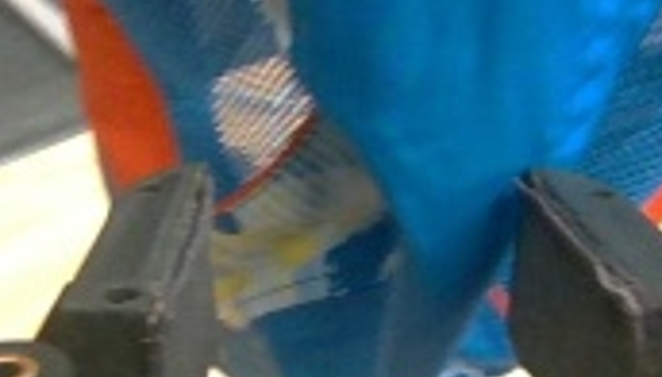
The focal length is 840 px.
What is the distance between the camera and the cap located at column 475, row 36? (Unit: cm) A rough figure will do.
Around 10 centimeters.
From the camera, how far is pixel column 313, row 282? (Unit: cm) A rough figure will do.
The depth is 14 centimeters.
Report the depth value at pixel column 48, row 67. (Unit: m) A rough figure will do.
Looks like 1.74 meters.
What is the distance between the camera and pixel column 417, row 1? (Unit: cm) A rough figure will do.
It's 11 centimeters away.
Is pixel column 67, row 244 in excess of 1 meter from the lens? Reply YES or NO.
NO
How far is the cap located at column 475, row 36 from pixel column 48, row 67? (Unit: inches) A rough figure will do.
It comes to 70 inches.
